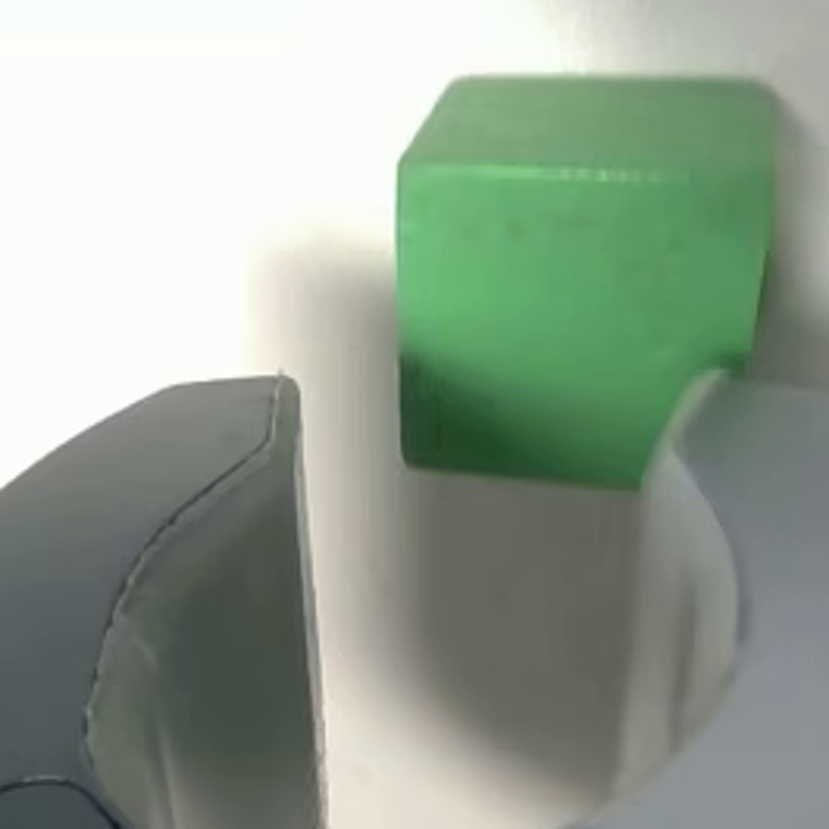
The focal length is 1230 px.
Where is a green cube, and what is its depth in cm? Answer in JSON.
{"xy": [583, 217], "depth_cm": 13.2}
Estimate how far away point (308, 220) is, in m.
0.18
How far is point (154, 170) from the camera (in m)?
0.19
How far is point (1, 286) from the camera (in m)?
0.21
